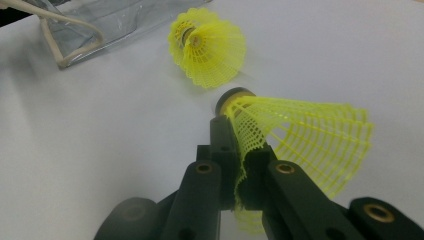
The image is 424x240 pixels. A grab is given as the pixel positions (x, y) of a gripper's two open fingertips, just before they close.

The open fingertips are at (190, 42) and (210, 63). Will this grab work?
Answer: Yes

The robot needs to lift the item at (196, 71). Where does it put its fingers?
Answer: [[177, 63], [250, 45]]

